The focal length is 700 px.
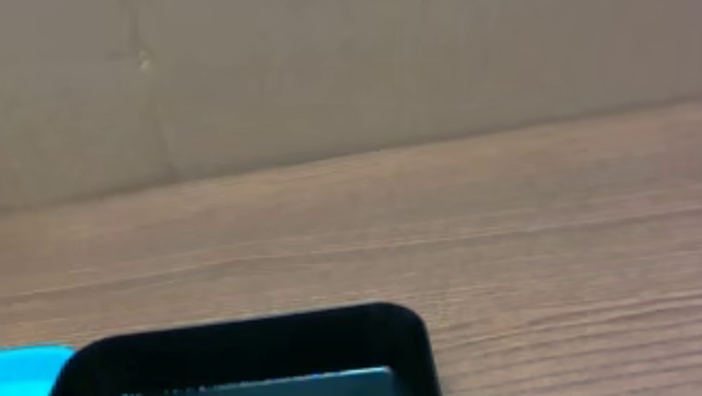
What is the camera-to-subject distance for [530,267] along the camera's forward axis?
447 mm

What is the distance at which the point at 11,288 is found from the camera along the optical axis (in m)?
0.51

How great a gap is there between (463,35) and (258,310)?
0.954 ft

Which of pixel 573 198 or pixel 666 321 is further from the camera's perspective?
pixel 573 198

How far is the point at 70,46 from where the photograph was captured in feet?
1.87

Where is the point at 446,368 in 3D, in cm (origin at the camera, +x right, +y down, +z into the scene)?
(4.7, 8.8, 37.6)

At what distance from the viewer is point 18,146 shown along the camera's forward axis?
609 millimetres

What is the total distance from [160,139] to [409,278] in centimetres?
28.3

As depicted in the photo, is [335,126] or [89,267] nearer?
[89,267]

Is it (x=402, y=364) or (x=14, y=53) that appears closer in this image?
(x=402, y=364)

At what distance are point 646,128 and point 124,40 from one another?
0.43 meters

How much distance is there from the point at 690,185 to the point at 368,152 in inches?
9.71

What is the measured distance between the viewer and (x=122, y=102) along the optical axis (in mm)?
596

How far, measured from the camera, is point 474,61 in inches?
23.66

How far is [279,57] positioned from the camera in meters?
0.59

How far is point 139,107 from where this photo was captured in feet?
1.97

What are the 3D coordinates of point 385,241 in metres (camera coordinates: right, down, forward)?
(0.022, 0.030, 0.499)

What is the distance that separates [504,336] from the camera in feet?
1.29

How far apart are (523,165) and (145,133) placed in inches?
12.59

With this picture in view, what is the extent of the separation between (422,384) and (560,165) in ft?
0.92

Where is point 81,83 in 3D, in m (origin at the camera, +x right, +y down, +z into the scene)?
(-0.237, -0.101, 0.585)

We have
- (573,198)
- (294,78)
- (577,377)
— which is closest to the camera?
(577,377)

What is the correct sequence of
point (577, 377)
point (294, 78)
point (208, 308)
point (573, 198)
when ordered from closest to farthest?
1. point (577, 377)
2. point (208, 308)
3. point (573, 198)
4. point (294, 78)
